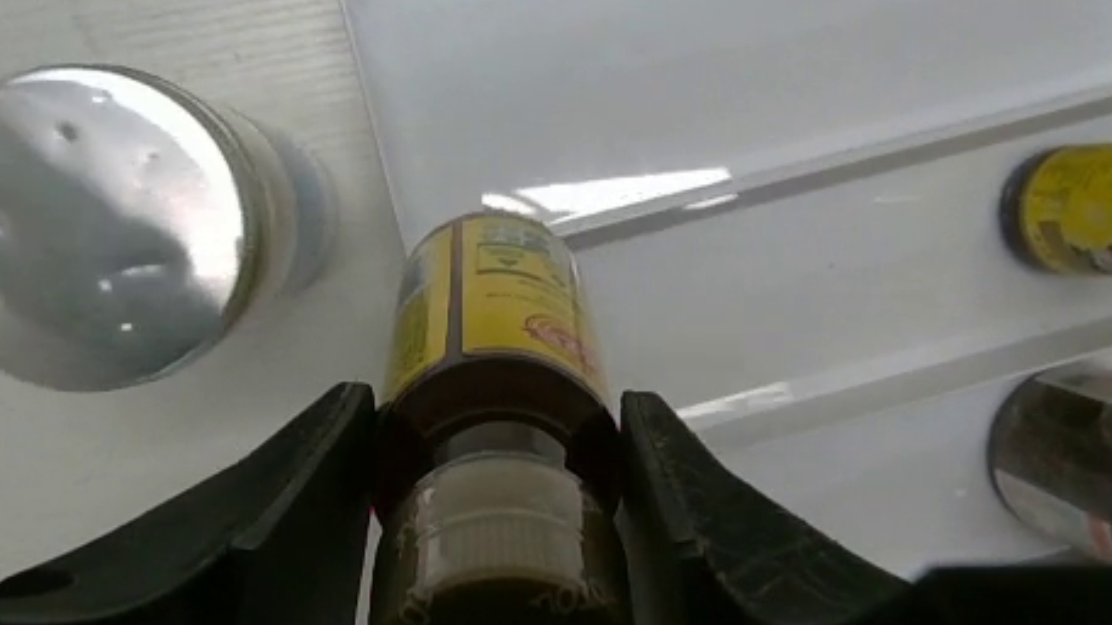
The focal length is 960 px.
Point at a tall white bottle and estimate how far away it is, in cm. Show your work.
Pixel: (88, 222)
Edge pixels: (13, 73), (205, 355)
Span in pixels = √((205 − 13)² + (355 − 73)²) = 341 px
Actual span ≈ 5.7 cm
Depth = focal length × actual span / span in pixels = 960 × 5.7 / 341 = 16.0 cm
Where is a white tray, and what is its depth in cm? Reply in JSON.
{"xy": [794, 76], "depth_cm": 32.0}
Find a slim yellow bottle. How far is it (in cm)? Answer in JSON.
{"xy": [487, 307], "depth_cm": 15.0}
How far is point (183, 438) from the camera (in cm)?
31.6
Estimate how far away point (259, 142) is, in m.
0.206
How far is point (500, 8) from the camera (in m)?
0.308
